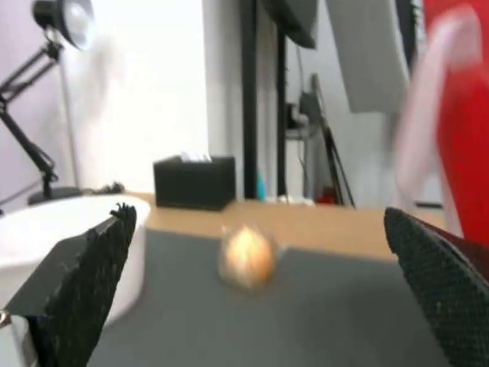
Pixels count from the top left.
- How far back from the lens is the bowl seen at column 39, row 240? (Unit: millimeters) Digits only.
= 475
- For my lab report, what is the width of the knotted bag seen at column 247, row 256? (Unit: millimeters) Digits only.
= 90
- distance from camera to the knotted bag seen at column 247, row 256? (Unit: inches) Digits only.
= 17.8
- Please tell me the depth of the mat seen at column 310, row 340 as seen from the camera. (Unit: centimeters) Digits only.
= 36.6
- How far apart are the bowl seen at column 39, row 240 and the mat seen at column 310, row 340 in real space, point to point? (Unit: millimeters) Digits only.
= 428
